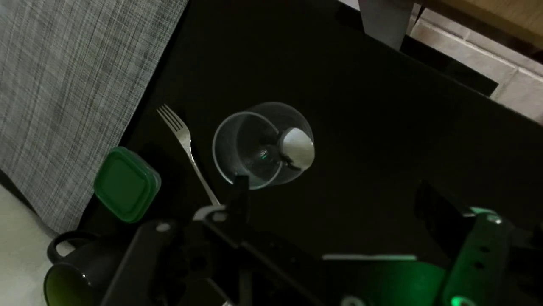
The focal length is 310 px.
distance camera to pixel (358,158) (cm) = 35.6
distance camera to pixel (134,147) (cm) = 46.3
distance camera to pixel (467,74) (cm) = 90.7
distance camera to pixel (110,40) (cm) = 43.0
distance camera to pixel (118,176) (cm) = 43.2
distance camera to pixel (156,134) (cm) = 44.6
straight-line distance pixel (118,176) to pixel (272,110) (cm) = 24.8
